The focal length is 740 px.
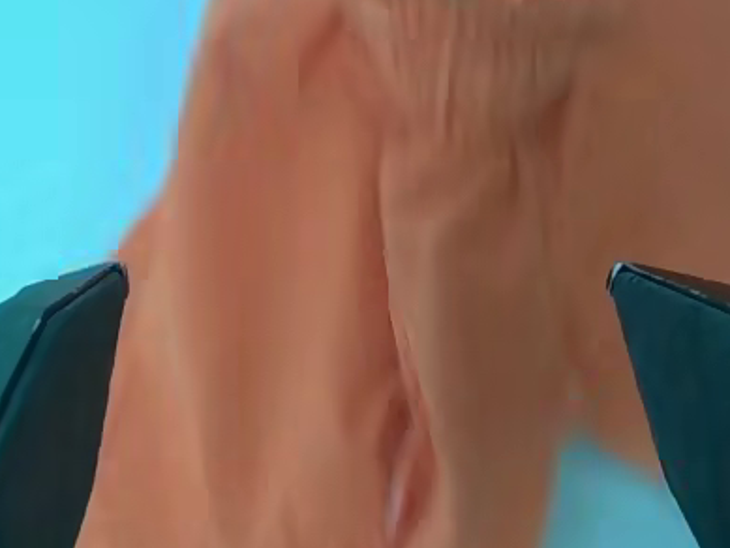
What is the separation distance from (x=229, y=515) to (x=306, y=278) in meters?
0.07

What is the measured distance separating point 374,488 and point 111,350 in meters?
0.11

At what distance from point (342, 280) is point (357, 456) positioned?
0.04 m

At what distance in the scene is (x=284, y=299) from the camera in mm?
198

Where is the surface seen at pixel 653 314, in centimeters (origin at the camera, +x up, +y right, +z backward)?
(-0.5, 3.7, -10.0)

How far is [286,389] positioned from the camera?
0.20 meters

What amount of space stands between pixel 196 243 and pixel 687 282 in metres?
0.14

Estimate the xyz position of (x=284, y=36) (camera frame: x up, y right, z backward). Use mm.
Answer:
(64, -22, -196)

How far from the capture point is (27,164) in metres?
0.28

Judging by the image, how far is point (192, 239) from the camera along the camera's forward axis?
20.2cm

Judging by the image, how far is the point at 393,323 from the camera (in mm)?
189

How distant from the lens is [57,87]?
0.942ft

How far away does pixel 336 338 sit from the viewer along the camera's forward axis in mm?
193

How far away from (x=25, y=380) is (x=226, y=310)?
0.13m

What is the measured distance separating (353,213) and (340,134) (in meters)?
0.02

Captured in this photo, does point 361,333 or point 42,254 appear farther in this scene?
point 42,254

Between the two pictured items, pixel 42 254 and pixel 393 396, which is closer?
pixel 393 396

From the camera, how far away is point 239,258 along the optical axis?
0.20 m

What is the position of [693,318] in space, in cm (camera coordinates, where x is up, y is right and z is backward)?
(-0.5, 3.8, -9.0)

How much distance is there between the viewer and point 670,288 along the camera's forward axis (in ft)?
0.32
